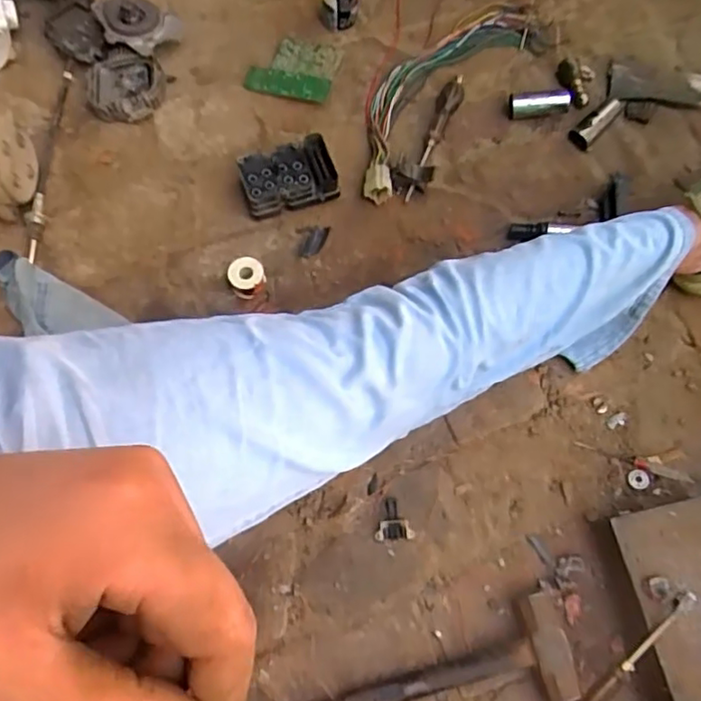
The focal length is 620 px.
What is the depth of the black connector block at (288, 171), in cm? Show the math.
Edge pixels: (243, 194), (333, 163)
Actual span ≈ 12.5 cm
Span in the image = √((333 − 243)² + (194 − 163)²) = 95 px
Depth = focal length × actual span ÷ span in the image = 620 × 12.5 ÷ 95 = 81.6 cm
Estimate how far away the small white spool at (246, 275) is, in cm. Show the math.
Edge pixels: (247, 256), (247, 300)
Actual span ≈ 5.4 cm
Span in the image = 300 − 256 = 44 px
Depth = focal length × actual span ÷ span in the image = 620 × 5.4 ÷ 44 = 76.1 cm
